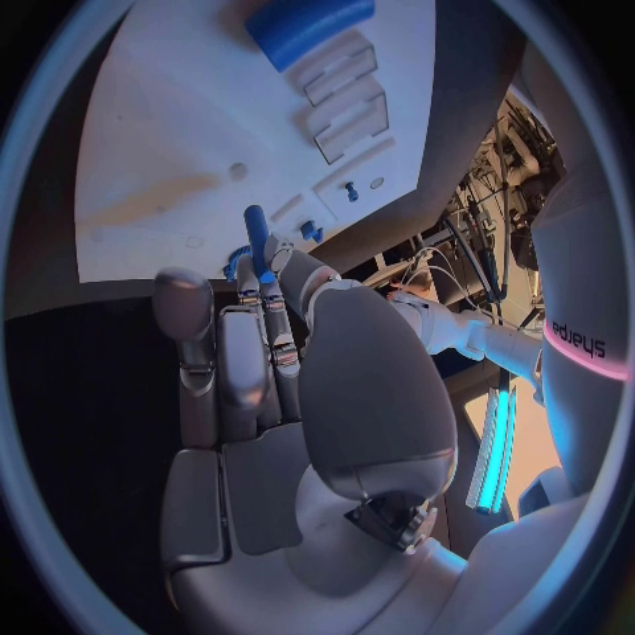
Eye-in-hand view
pixel 420,162 camera depth: 0.21 meters
pixel 168,221 depth from viewpoint: 0.14 meters
sensor-to-pixel 453,228 distance: 0.52 meters
depth order pixel 341,238 vs pixel 175,196 - farther: pixel 341,238
pixel 445,328 depth: 0.37 meters
3D distance between pixel 453,228 and pixel 303,155: 0.66 meters
sensor-to-pixel 303,155 distance: 0.15 meters
